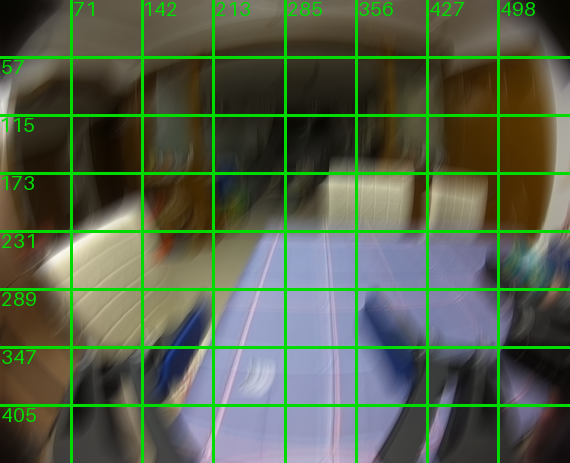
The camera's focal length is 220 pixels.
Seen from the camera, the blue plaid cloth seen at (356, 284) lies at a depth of 50cm.
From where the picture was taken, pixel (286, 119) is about 489cm away.
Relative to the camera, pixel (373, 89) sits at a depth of 368cm.
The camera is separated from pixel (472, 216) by 82cm.
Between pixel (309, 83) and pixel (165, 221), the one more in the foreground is pixel (165, 221).
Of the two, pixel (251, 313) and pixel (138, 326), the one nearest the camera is pixel (251, 313).
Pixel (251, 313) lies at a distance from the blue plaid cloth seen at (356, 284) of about 26cm.
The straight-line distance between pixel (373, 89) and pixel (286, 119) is 228cm.
